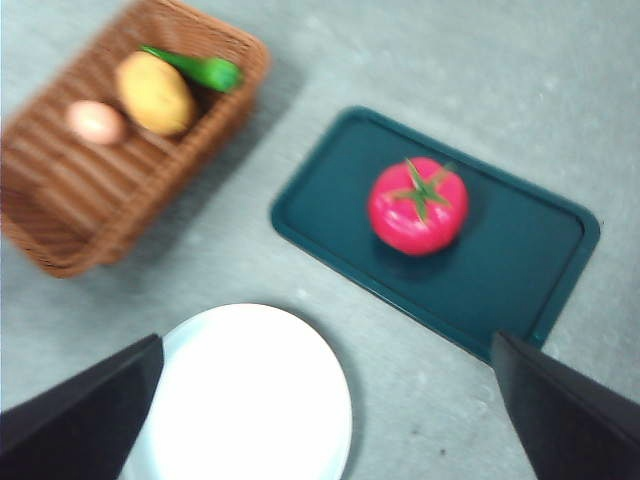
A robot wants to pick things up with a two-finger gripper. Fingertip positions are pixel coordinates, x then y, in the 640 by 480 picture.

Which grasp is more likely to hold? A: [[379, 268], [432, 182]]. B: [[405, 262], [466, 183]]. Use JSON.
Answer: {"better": "B", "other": "finger_hits_object"}

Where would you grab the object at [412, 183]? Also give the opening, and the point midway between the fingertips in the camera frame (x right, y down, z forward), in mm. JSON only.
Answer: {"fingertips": [[363, 207], [472, 215]], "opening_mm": 90, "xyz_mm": [74, -23, 378]}

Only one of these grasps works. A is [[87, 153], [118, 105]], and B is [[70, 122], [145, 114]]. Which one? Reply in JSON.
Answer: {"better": "A", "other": "blocked"}

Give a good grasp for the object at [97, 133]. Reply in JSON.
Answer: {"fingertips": [[93, 163], [115, 98]]}

